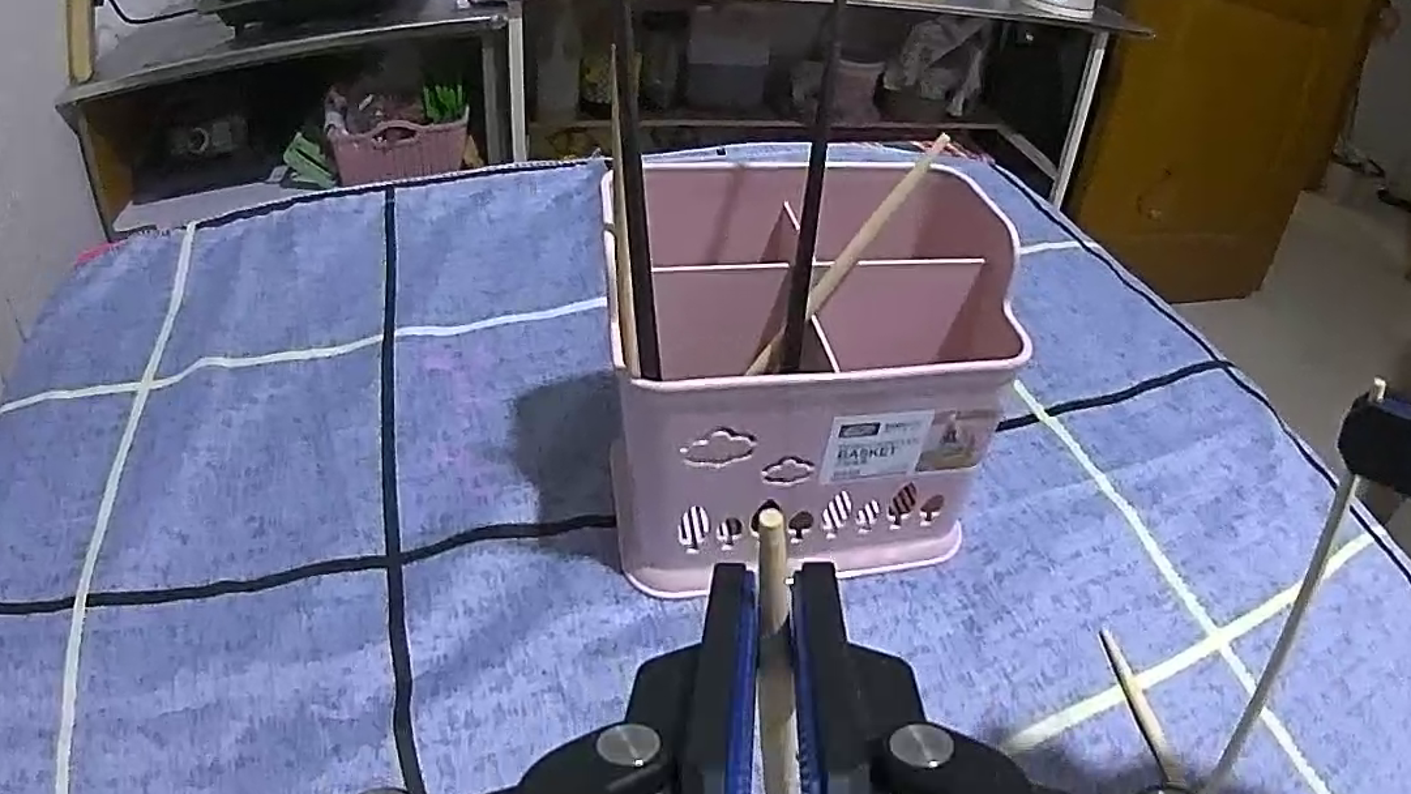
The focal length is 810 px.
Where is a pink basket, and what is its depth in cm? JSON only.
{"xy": [393, 152], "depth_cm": 107.8}
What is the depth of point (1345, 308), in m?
2.079
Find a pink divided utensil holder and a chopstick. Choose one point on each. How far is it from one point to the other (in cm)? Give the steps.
Pink divided utensil holder: at (871, 442), depth ≈ 28.4 cm
Chopstick: at (813, 170), depth ≈ 27.2 cm
Difference in the image plane ≈ 9.7 cm
Depth difference = 28.4 - 27.2 = 1.2 cm
Total distance = sqrt(difference in the image plane^2 + depth difference^2) = sqrt(9.7^2 + 1.2^2) = 9.8 cm
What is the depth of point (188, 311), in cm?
40.2
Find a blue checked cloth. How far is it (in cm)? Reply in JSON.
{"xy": [283, 541], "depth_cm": 29.7}
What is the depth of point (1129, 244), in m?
1.704
